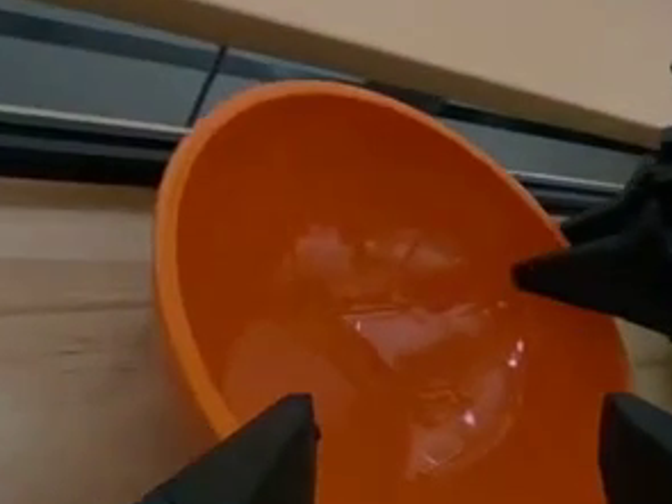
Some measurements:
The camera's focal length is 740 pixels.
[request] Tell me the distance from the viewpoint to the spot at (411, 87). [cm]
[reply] 52
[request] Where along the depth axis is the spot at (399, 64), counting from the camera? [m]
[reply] 0.50
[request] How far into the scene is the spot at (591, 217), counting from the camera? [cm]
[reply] 36
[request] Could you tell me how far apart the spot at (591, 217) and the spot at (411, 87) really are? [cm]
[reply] 20
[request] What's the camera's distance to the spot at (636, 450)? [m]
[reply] 0.09
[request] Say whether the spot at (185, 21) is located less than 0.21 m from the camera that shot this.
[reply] no
